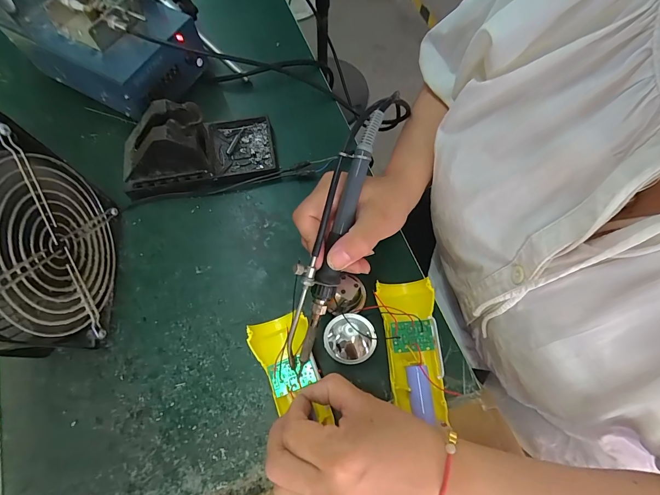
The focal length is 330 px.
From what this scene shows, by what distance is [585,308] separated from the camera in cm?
19.5

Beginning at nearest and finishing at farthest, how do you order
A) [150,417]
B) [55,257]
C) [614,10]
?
[614,10]
[55,257]
[150,417]

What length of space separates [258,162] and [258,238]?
0.284 ft

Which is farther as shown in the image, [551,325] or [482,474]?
[551,325]

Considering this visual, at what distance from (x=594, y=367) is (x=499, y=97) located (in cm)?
18.3

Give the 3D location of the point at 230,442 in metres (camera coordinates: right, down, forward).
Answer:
(-0.082, 0.161, 0.273)

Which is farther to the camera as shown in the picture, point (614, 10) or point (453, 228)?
point (453, 228)

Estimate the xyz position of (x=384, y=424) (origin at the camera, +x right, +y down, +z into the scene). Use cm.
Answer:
(3.4, 11.2, 20.8)

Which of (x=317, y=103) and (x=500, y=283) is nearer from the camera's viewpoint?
(x=500, y=283)

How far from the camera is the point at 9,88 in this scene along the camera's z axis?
356 mm

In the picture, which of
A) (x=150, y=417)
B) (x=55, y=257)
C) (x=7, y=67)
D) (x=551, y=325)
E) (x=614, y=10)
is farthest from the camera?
(x=7, y=67)

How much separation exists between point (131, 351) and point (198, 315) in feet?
0.206

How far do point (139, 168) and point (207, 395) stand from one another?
0.219m

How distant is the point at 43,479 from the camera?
0.256m

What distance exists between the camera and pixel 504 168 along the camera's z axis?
0.228 m

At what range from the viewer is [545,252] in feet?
0.676

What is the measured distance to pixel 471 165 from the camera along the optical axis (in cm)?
24.8

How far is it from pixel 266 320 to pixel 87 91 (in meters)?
0.300

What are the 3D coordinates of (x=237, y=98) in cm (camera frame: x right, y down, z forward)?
(-11.3, -18.1, 40.2)

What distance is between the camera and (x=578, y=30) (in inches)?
6.95

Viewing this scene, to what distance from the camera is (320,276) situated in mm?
250

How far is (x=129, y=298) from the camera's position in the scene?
1.014 feet

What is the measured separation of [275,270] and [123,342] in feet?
0.484
